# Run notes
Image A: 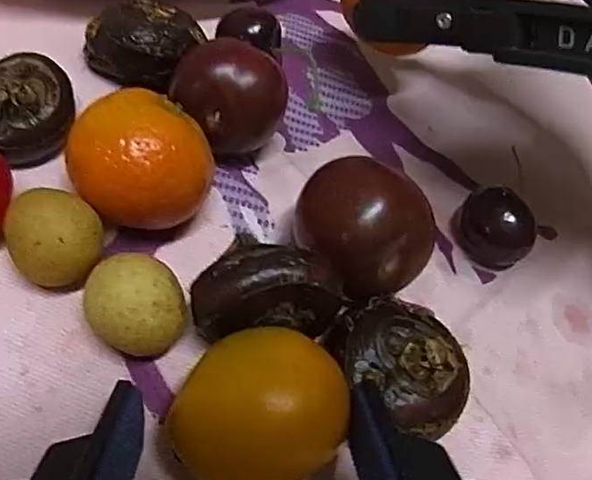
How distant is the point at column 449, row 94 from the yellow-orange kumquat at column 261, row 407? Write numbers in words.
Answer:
nineteen centimetres
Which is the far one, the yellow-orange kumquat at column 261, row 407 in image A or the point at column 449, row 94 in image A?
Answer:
the point at column 449, row 94 in image A
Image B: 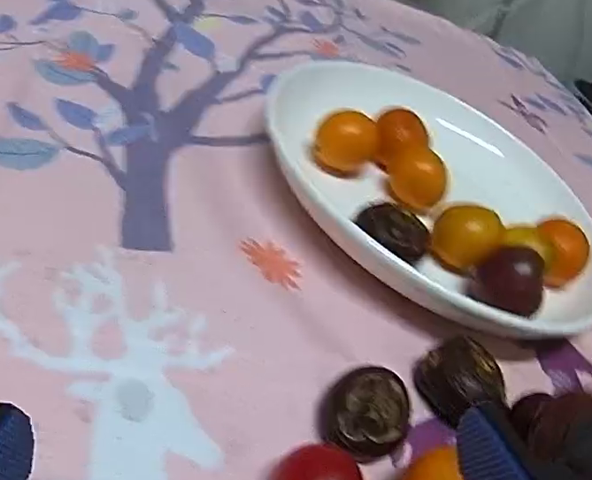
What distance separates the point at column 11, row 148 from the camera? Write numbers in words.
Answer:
twenty-five centimetres
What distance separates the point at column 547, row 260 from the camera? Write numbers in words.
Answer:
thirty centimetres
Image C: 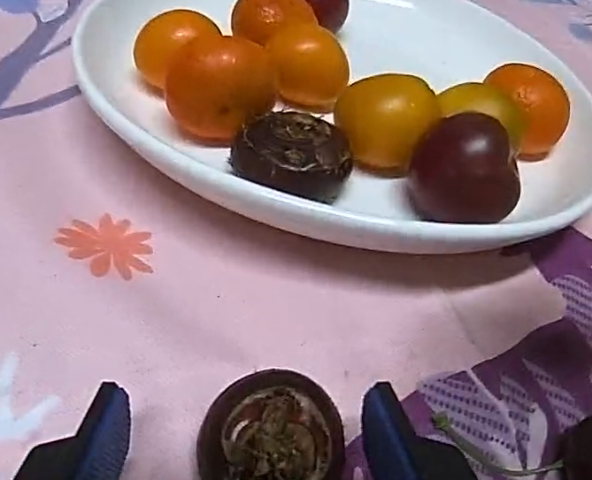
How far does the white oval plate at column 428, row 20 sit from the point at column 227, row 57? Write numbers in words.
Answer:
nineteen centimetres
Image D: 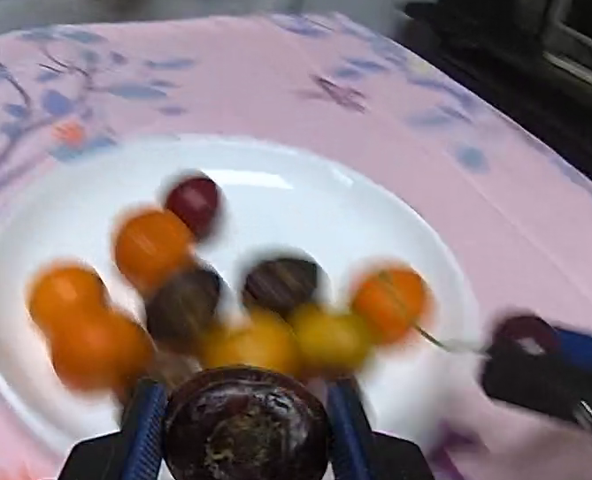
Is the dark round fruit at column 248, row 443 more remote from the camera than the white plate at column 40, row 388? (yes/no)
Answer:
no
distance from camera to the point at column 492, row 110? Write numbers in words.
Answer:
fifty-four centimetres
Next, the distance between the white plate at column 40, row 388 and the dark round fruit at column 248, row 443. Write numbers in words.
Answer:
fourteen centimetres
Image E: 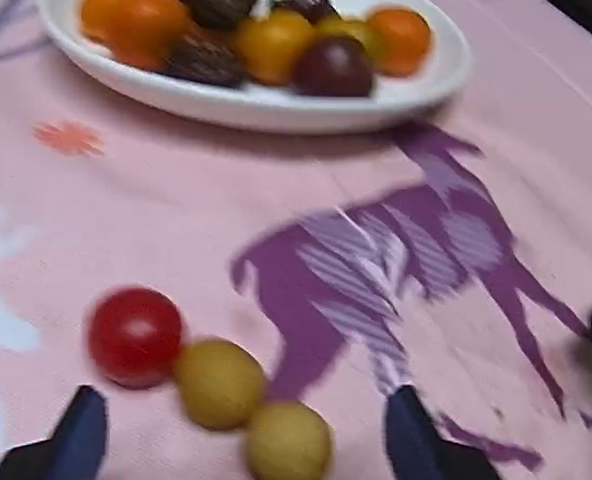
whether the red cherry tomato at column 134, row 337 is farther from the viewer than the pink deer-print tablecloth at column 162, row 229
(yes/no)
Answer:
no
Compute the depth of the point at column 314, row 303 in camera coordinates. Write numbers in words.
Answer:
twenty centimetres
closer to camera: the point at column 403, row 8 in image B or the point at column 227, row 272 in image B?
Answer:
the point at column 227, row 272 in image B
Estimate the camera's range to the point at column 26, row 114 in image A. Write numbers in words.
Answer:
fifteen centimetres
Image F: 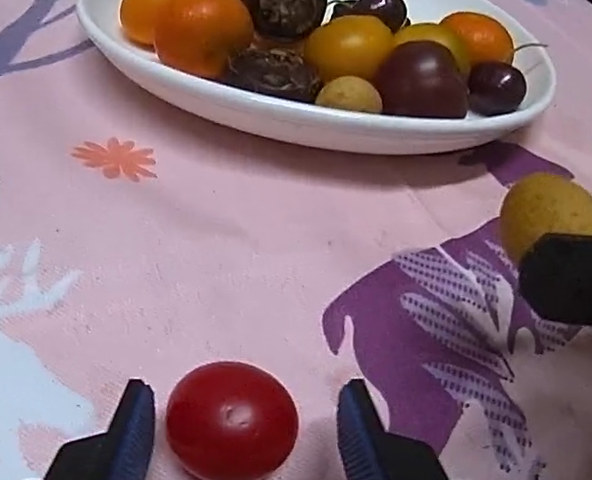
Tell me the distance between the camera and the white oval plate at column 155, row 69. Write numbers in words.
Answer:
nineteen centimetres
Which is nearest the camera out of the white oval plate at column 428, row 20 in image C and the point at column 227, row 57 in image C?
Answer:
the point at column 227, row 57 in image C
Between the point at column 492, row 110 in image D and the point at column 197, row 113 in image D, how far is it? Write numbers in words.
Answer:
thirty centimetres
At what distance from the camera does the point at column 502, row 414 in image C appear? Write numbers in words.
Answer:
fifteen centimetres
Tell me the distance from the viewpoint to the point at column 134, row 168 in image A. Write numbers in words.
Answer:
thirteen centimetres
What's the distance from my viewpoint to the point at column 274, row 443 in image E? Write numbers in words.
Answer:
fourteen centimetres
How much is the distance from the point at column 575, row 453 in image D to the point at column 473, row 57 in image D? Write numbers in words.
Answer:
one hundred twelve centimetres
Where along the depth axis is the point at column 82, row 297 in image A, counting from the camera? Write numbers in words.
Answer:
thirteen centimetres
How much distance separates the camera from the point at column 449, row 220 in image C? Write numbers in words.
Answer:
eighteen centimetres
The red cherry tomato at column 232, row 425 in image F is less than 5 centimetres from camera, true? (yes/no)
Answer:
no
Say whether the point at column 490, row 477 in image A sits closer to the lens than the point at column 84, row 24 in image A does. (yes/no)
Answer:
yes
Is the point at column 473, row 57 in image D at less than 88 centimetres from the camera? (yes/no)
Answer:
no
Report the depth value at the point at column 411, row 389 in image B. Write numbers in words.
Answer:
twenty-three centimetres
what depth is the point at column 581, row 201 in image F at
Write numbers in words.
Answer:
eleven centimetres
